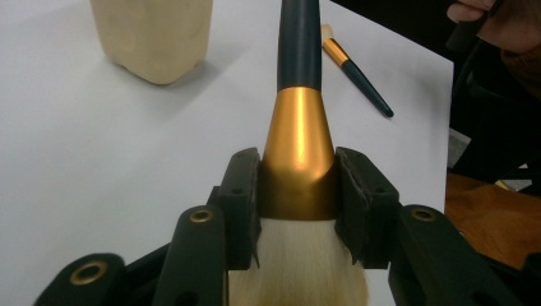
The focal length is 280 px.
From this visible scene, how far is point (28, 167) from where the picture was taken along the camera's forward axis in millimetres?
191

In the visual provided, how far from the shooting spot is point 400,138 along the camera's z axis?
0.326 metres

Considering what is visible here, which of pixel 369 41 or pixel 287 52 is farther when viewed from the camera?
pixel 369 41

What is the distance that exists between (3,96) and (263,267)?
0.866 feet

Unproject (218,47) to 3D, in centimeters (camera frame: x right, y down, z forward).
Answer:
(-6.3, -12.8, 33.6)

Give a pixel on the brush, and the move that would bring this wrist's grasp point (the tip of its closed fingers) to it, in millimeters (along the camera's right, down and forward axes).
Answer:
(300,137), offset (-1, -12, -31)

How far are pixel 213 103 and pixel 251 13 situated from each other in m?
0.209

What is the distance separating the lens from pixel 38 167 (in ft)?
0.631

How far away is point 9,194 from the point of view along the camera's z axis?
17.7 cm

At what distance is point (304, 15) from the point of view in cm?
9.4

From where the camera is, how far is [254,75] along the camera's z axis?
0.321 metres

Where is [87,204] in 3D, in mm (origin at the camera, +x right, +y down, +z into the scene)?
(-125, 35, 186)

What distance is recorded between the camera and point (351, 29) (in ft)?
1.530

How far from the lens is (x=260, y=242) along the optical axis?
79mm

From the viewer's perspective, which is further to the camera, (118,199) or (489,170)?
(489,170)

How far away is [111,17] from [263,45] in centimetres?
19.0

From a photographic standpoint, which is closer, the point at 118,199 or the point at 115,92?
the point at 118,199

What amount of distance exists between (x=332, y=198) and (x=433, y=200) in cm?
24.9
